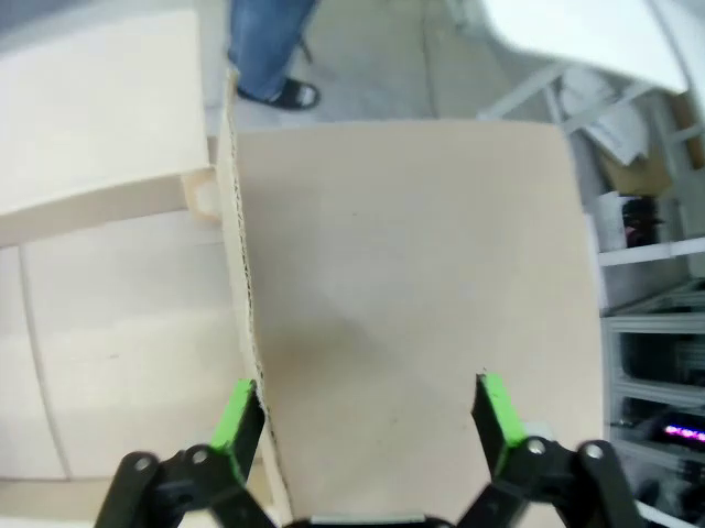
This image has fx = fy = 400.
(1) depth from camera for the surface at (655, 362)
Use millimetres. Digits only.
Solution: 1229
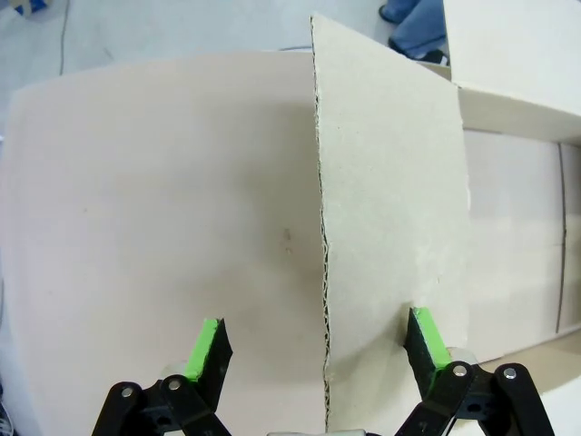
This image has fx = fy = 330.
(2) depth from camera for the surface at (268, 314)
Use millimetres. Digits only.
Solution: 282
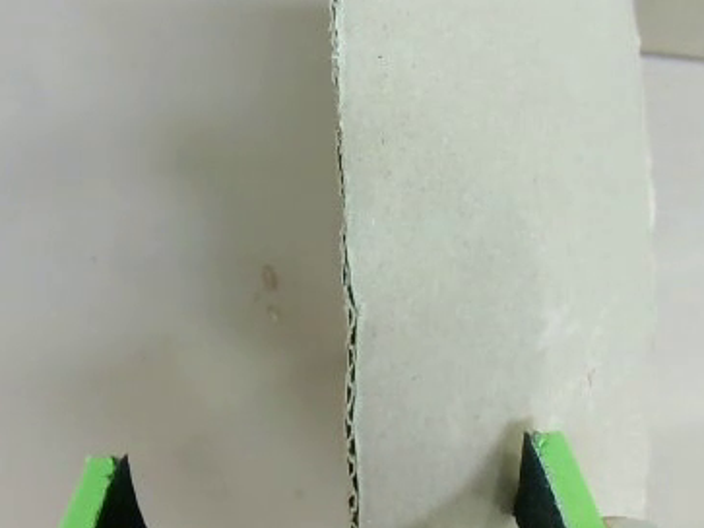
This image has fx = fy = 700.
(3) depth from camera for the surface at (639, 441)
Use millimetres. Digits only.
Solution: 193
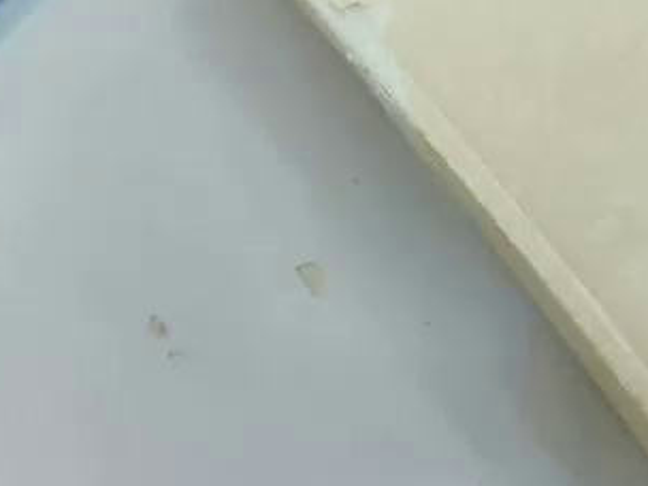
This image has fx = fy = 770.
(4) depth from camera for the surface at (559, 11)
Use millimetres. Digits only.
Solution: 138
